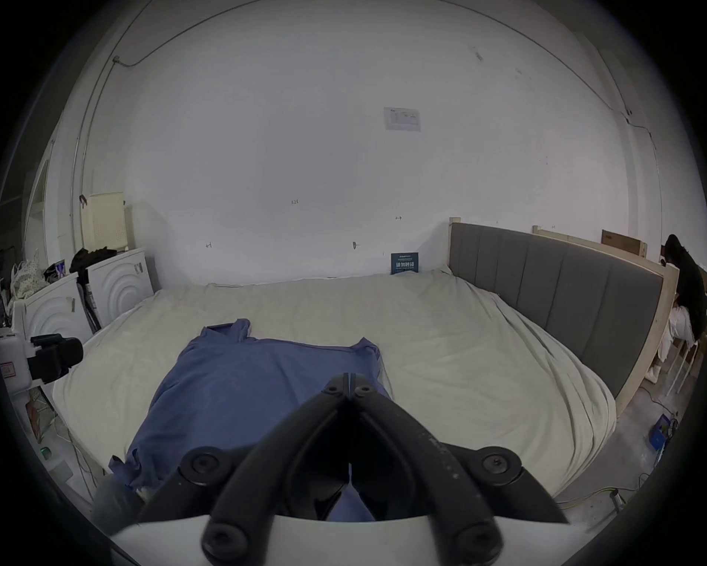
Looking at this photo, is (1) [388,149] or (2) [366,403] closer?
(2) [366,403]

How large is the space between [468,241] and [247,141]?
55.27 inches

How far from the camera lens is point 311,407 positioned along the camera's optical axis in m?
0.074

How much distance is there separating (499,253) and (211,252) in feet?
5.311

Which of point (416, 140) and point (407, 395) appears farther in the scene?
point (416, 140)

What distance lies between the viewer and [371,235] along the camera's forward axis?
4.046ft

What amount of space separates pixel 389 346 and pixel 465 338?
226mm

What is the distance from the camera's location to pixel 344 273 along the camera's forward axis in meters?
1.292

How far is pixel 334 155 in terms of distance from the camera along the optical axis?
3.536 ft

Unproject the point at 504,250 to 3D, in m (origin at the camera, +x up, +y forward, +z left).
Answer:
(0.126, 0.673, -0.581)

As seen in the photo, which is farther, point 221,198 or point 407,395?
point 221,198

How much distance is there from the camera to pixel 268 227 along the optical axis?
1.184 m

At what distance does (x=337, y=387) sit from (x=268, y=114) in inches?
58.41

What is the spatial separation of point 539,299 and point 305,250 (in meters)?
1.172

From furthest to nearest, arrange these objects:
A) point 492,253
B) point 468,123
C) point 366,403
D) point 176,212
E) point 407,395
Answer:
point 176,212 > point 468,123 > point 492,253 > point 407,395 > point 366,403

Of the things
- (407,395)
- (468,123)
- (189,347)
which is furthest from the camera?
(468,123)

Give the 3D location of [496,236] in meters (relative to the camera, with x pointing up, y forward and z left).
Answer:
(0.192, 0.721, -0.582)

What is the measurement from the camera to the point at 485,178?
1.135 m

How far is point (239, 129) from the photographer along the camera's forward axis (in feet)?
3.187

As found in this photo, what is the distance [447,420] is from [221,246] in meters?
1.456

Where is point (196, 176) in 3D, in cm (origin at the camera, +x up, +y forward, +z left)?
(71.5, 103.8, 105.3)

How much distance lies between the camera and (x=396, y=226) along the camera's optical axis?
1222 mm

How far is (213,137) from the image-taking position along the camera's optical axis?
0.964 m
